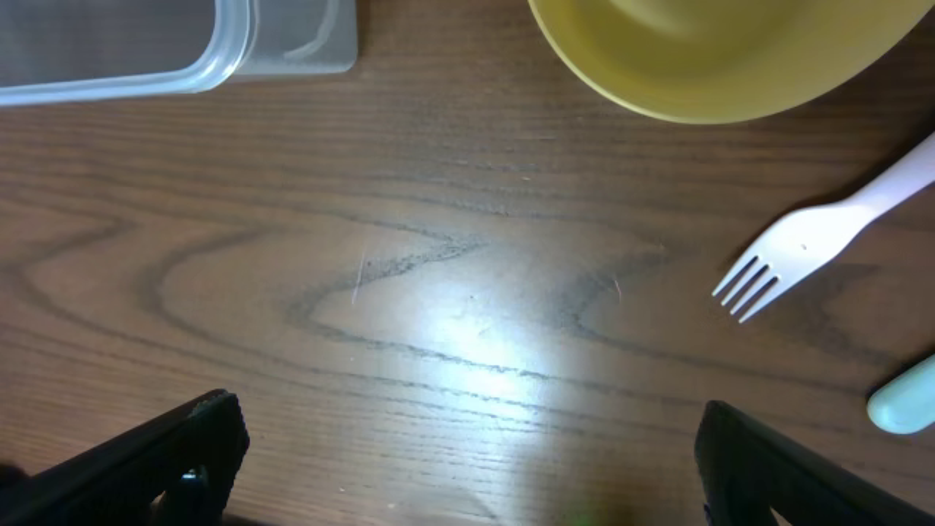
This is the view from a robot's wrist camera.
Report the distance the white plastic fork @ (807, 238) lies ahead of the fingertips along the gripper's heading.
10.2 cm

Should the arm shift up or down, in the image from its camera, to be aimed at the yellow bowl @ (696, 60)?
Up

Calculate the tool-frame translation, excluding approach, that aligns the gripper with the white plastic fork @ (807, 238).
13.5 cm right, 0.2 cm up

sideways move needed to align with the yellow bowl @ (696, 60)?
8.7 cm right

Forward gap along the gripper's pointing direction between gripper tips and the yellow bowl @ (696, 60)?
12.1 cm

